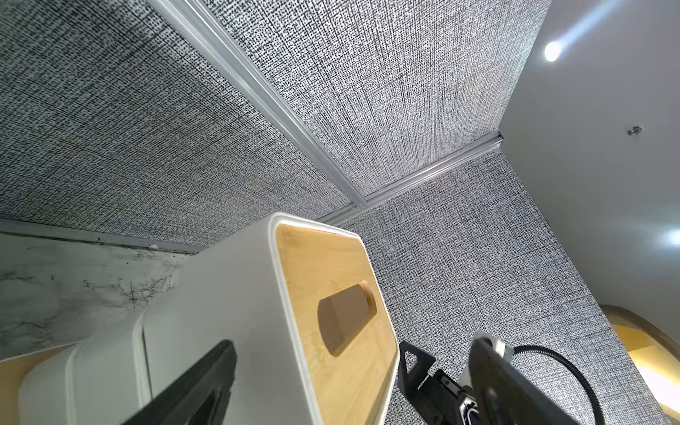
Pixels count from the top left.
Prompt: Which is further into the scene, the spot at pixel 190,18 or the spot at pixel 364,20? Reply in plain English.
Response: Measured from the camera, the farther of the spot at pixel 190,18 and the spot at pixel 364,20 is the spot at pixel 364,20.

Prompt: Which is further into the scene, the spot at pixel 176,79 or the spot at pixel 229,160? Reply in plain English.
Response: Measured from the camera, the farther of the spot at pixel 176,79 and the spot at pixel 229,160 is the spot at pixel 229,160.

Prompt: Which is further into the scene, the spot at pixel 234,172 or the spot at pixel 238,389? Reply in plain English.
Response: Measured from the camera, the farther of the spot at pixel 234,172 and the spot at pixel 238,389 is the spot at pixel 234,172.

